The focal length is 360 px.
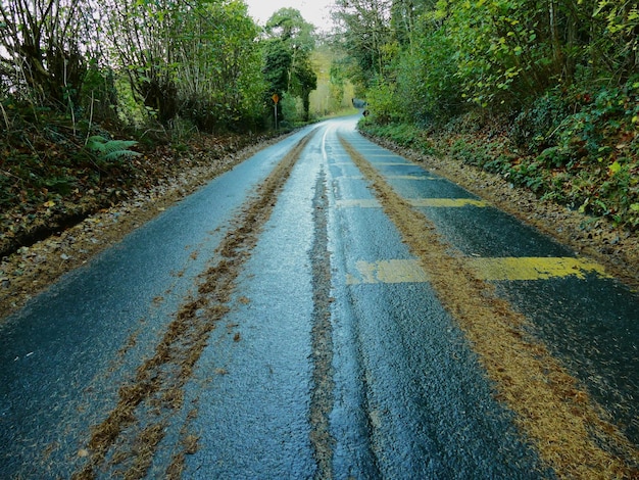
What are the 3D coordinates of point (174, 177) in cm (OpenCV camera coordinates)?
(-288, -124, 708)

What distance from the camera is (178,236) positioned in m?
3.88

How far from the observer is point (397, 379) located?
1.79 metres

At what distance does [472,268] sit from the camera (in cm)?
300

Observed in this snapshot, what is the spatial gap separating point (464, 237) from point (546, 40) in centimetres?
488

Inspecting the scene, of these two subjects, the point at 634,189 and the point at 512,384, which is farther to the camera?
the point at 634,189

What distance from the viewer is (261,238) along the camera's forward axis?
376cm

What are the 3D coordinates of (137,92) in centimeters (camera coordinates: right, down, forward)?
(-470, -380, 922)

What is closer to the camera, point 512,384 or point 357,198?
point 512,384

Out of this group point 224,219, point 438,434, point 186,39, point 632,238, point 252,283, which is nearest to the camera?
point 438,434

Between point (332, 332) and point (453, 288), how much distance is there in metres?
1.07

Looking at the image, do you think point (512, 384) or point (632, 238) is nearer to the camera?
point (512, 384)

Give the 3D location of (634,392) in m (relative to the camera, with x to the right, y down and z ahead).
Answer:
(1.48, 0.72, 1.68)

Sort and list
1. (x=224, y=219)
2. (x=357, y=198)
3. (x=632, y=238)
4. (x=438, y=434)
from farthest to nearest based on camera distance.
(x=357, y=198), (x=224, y=219), (x=632, y=238), (x=438, y=434)

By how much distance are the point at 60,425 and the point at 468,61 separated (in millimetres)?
7853

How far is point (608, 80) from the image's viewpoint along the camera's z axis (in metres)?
5.23

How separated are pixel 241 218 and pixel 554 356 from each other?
3527 millimetres

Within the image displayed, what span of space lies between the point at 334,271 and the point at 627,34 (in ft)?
16.3

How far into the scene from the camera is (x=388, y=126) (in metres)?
19.9

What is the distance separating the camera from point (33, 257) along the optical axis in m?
3.32

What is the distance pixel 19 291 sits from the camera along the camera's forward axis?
2.78 m

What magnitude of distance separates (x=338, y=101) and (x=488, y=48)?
214 ft

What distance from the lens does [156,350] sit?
6.57 feet
